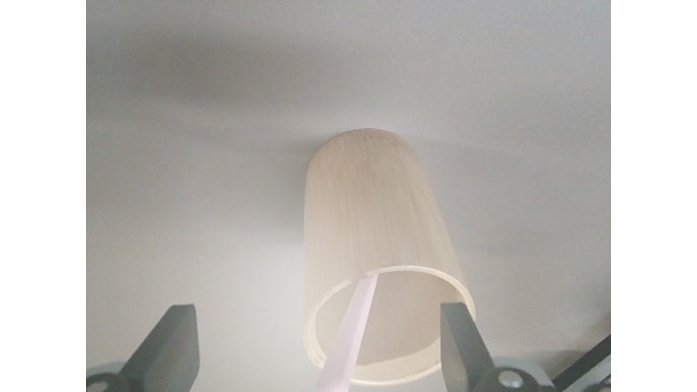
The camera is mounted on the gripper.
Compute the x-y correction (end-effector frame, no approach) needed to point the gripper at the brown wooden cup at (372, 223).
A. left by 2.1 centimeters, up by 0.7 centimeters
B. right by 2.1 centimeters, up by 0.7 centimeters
B.
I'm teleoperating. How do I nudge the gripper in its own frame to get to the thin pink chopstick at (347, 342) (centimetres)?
Right by 0.9 centimeters, down by 0.3 centimeters, back by 0.9 centimeters
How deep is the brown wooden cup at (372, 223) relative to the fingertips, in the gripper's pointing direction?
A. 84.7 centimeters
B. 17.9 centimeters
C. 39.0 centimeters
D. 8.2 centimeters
D.
